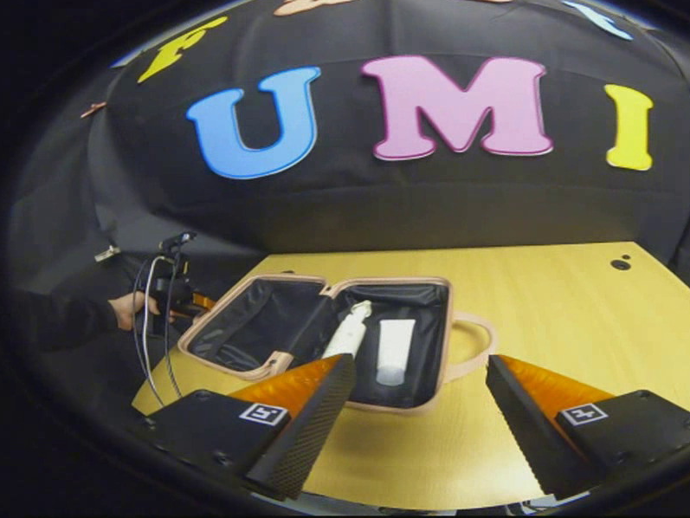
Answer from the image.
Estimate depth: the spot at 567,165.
38.1 cm
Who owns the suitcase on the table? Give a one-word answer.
Unknown
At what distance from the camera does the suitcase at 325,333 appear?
43.0 cm
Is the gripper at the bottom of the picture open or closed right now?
It is open
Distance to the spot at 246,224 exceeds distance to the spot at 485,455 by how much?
55.9 cm
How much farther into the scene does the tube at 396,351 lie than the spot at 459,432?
16.0 cm
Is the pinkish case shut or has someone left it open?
Left open
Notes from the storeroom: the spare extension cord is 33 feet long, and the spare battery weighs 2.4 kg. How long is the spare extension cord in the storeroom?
The spare extension cord is 33 feet long.
